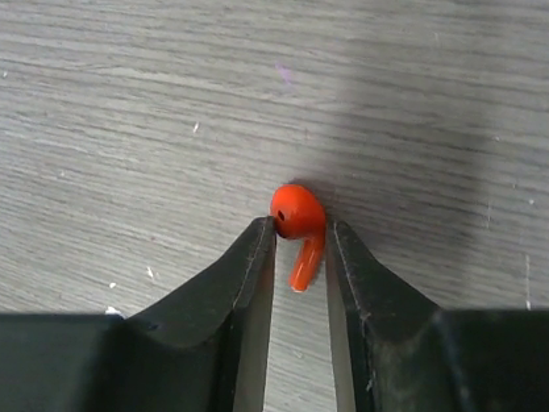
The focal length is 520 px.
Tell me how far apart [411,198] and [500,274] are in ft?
0.101

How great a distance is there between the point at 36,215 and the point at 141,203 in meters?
0.050

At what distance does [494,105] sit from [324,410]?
0.109 m

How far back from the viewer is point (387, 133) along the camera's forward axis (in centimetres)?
13.7

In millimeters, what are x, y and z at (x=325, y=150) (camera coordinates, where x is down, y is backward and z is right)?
(-16, -146, 15)

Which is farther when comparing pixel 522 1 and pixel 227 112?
pixel 227 112

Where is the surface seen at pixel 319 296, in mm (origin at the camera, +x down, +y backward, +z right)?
(28, -160, 14)

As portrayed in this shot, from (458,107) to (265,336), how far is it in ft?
0.248

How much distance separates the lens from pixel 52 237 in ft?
0.654

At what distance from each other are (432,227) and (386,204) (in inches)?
0.54

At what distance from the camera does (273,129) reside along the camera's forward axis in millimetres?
150

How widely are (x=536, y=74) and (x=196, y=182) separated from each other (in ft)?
0.336

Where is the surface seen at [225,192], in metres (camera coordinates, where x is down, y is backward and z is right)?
(-0.004, -0.163, -0.015)

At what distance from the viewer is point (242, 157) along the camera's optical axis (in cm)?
15.7

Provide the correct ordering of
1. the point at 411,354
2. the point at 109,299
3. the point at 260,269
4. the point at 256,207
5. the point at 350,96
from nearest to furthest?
the point at 411,354
the point at 260,269
the point at 350,96
the point at 256,207
the point at 109,299

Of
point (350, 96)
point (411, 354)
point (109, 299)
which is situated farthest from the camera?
point (109, 299)

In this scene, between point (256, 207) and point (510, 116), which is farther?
point (256, 207)

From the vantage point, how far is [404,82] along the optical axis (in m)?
0.131

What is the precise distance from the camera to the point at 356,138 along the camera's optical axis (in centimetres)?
14.1

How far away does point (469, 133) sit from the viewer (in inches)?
5.05

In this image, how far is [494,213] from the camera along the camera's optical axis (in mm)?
131

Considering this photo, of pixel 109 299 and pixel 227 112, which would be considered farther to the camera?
pixel 109 299

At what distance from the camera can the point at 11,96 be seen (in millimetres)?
189
